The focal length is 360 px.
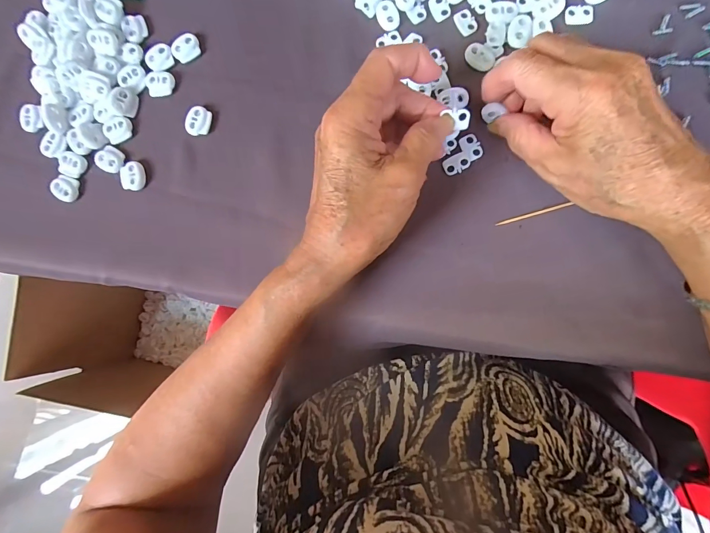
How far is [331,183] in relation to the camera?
7.47 inches

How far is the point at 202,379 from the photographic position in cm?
22.0

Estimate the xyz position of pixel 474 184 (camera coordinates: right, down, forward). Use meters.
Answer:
(0.085, -0.058, 0.258)

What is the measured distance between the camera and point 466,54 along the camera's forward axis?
260mm

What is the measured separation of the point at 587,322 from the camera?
243 mm

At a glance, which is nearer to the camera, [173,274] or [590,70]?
[590,70]

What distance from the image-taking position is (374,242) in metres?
0.195

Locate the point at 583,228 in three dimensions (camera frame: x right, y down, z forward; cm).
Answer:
(15.5, -2.5, 24.4)

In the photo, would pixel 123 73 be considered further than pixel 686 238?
Yes

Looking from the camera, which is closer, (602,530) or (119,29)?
(602,530)

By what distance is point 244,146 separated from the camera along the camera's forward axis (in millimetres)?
276

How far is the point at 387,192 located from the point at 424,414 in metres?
0.159

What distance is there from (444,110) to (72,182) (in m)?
0.289

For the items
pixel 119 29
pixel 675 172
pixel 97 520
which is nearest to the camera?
pixel 675 172

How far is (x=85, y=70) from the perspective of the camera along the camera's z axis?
0.909ft

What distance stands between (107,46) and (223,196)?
149 mm

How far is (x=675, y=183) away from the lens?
0.604 ft

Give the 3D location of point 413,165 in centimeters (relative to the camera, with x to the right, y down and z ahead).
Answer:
(3.1, -5.4, 19.2)

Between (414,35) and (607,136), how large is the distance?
156 millimetres

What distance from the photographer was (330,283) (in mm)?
199

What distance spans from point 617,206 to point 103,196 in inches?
14.06

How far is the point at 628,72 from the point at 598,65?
14 mm

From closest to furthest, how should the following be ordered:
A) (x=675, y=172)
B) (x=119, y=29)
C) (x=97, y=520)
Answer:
1. (x=675, y=172)
2. (x=97, y=520)
3. (x=119, y=29)
